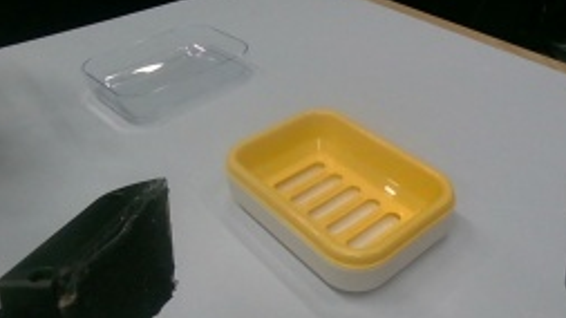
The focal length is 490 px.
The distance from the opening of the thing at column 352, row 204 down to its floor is 2.6 cm.
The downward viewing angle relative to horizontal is 37 deg.
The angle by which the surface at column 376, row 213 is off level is 1 deg.
